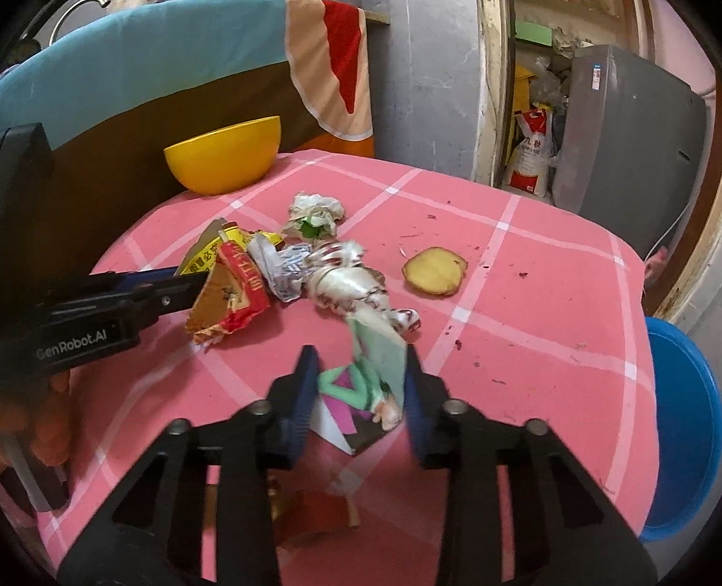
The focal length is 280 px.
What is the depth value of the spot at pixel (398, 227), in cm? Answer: Estimated at 20.3 centimeters.
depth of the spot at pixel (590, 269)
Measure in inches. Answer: Around 5.7 inches.
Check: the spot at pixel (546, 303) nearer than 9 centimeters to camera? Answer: no
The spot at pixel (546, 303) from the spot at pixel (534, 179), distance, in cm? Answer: Just about 143.2 centimeters.
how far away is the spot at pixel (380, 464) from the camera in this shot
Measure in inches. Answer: Estimated at 3.5 inches.
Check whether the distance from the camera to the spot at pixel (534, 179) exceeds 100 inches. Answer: no
